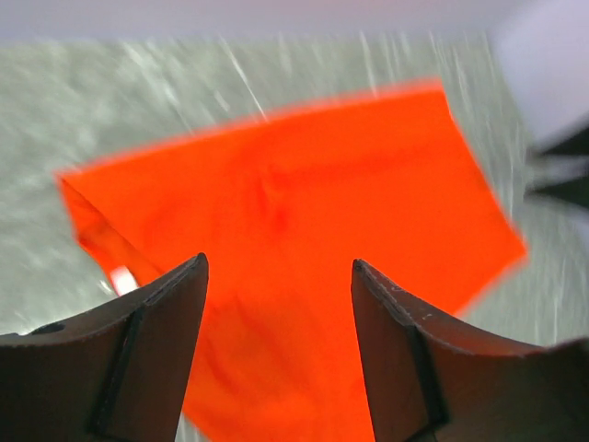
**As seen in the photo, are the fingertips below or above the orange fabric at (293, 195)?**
below

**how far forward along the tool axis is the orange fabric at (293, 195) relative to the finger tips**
0.226 meters

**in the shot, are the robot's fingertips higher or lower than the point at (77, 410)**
higher

